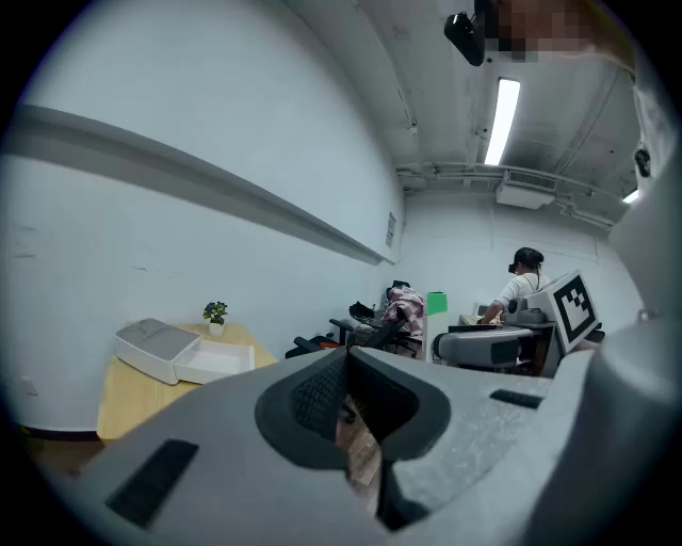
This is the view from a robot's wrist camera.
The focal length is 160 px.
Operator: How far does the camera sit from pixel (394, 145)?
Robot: 202.8 centimeters
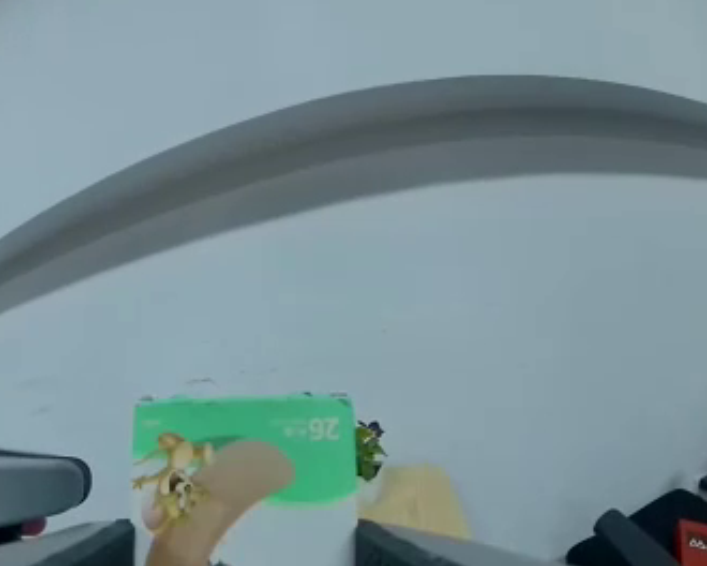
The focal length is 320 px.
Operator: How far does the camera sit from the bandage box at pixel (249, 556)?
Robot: 6.3 centimeters
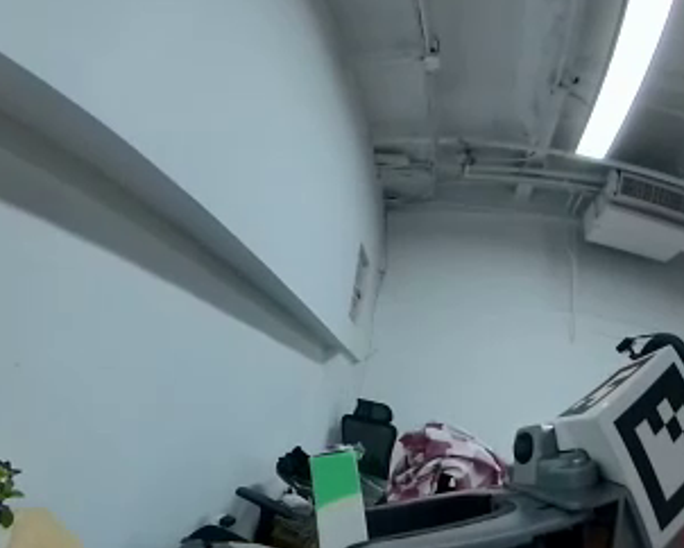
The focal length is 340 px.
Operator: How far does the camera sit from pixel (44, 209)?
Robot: 50.3 centimeters
